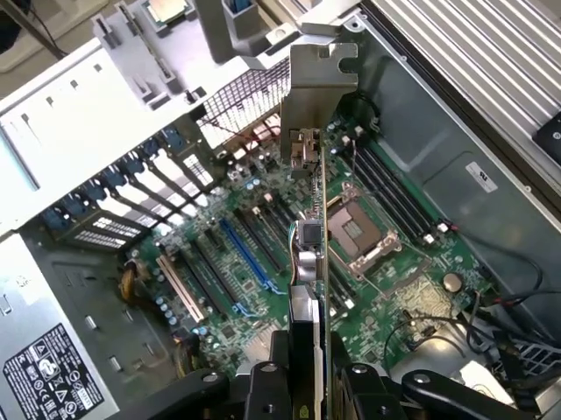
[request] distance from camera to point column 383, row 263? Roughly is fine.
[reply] ~39 cm
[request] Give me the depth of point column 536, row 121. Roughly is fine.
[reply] ~45 cm
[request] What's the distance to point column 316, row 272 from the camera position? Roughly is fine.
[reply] ~14 cm
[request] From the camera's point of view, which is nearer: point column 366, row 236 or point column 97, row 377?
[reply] point column 97, row 377
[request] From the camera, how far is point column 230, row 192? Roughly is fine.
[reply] ~42 cm
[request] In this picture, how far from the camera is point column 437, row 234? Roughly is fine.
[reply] ~39 cm
